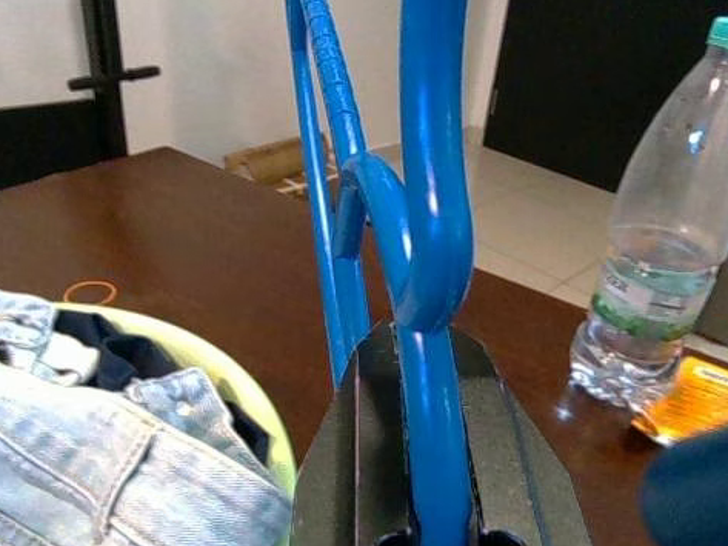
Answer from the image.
Next: pixel (354, 396) or pixel (116, 439), which is closer to the camera?
Answer:
pixel (354, 396)
Tell me how far into the scene the small orange packet @ (699, 394) sits, measured from the camera. (in meters) A rough figure will do. Number only.
Answer:
0.48
What's the range from the camera to pixel (470, 469)? (in meters) A rough figure will do. Number only.
Answer:
0.07
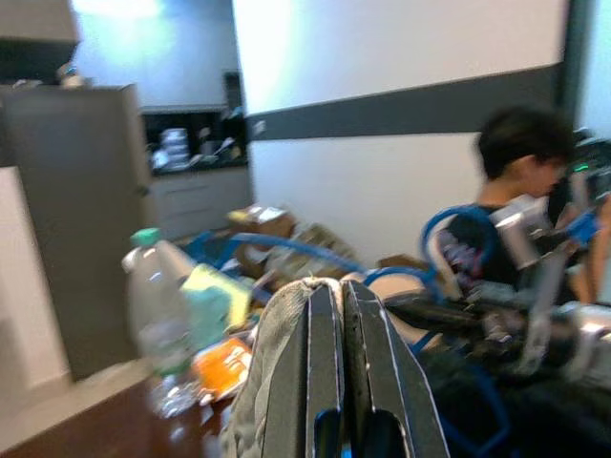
Next: the person @ (516, 161) or pixel (469, 342), which is closer to the camera?
Answer:
pixel (469, 342)
Tell me how far into the scene pixel (172, 340) sits, measured from the camera. (in meters) A rough figure will do. Number only.
Answer:
0.54
What's the range from the camera to pixel (572, 156)? (in meters) A rough figure will do. Number only.
Answer:
0.84
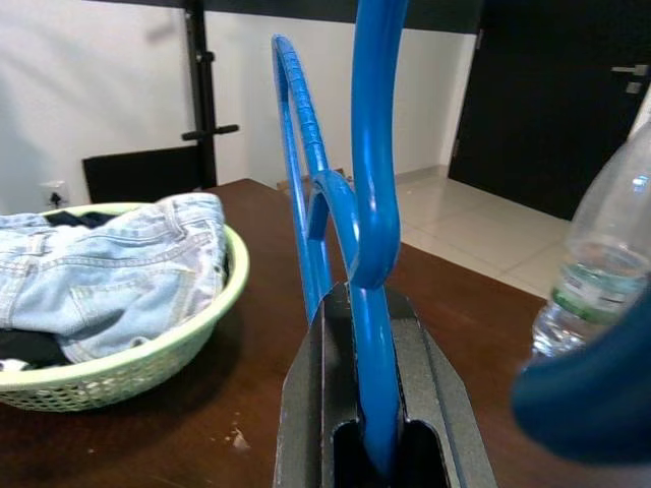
Next: pixel (196, 218) or pixel (217, 428), which is closer to the camera?
Answer:
pixel (217, 428)
Tell me how far into the scene pixel (163, 313) sits, measured from the camera. (in meters) A rough figure will do. Number only.
Answer:
0.37
What's the range from the camera to pixel (636, 260)? (in meters) A rough figure will do. Number only.
Answer:
0.36
